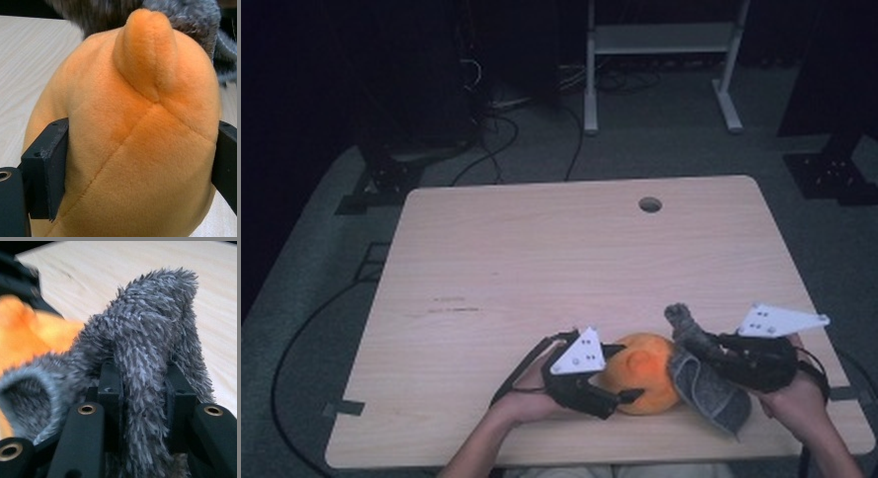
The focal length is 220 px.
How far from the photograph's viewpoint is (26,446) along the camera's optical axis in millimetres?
57

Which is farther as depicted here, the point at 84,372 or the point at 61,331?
the point at 61,331

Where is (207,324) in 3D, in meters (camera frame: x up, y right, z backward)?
(0.049, 0.125, -0.302)

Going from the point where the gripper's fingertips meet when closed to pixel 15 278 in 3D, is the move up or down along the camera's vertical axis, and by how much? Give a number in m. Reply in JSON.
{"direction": "up", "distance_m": 0.076}

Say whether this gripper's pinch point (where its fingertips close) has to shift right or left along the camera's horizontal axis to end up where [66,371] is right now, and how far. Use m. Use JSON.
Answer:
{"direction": "left", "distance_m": 0.031}

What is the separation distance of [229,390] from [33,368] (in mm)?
207

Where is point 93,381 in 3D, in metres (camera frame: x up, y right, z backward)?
(-0.010, -0.011, -0.094)

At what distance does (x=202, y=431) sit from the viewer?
62 mm

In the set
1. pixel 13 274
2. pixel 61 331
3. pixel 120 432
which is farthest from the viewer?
pixel 13 274

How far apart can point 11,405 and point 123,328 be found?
0.063 meters

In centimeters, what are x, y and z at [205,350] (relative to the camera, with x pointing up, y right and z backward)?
(1.2, 10.9, -26.9)

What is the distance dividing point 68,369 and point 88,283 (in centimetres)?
34.6

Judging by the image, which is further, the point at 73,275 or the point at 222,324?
the point at 73,275

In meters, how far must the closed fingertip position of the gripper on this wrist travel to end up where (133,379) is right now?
0.032

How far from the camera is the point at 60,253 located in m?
0.515

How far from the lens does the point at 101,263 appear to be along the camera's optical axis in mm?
462

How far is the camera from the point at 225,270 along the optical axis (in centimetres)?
40.4

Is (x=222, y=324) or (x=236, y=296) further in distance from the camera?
(x=236, y=296)

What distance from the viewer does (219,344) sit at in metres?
0.275

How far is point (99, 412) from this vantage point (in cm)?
6.6

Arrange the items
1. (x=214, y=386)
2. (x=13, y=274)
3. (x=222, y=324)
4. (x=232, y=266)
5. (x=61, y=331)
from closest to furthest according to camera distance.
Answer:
(x=61, y=331)
(x=13, y=274)
(x=214, y=386)
(x=222, y=324)
(x=232, y=266)

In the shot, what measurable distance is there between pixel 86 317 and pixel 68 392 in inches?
10.12

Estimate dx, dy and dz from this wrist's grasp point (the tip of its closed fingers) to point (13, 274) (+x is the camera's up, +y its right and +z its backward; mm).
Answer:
(81, -99, -71)

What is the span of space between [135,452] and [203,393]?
0.044 metres

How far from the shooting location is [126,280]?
0.403 meters

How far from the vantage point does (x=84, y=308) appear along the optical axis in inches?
13.74

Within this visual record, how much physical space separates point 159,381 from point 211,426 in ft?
0.082
